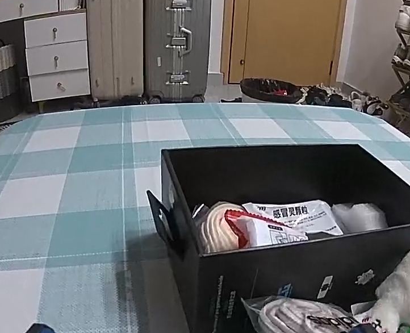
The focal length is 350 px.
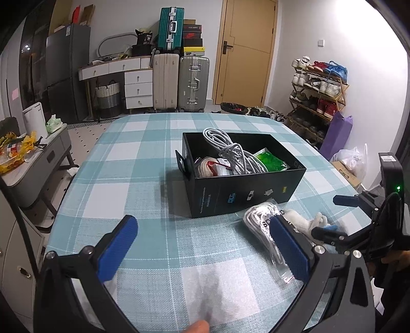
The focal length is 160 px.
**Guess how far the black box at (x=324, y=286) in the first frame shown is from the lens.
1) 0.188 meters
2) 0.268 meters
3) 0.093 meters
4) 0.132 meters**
1)

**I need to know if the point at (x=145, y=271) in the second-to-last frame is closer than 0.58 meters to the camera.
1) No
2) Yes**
2)

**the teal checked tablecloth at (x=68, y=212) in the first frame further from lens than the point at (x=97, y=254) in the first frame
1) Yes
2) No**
1)

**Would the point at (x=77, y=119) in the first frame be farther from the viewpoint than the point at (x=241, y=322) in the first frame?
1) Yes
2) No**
1)

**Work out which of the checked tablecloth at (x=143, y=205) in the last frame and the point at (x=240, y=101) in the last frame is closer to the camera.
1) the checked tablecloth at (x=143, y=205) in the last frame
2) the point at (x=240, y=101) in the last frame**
1)

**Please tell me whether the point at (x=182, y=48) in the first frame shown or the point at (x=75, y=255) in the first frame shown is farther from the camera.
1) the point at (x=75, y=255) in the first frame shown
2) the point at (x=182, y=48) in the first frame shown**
2)

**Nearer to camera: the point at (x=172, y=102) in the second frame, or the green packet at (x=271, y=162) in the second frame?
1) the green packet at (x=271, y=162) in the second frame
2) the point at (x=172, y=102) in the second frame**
1)

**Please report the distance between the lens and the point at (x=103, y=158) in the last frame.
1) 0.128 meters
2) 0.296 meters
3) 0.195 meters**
2)

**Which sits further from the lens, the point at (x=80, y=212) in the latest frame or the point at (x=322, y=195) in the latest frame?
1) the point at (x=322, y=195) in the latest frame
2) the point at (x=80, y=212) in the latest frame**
1)

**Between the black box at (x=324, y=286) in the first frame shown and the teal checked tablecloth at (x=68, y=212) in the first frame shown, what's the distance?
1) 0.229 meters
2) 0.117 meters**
1)

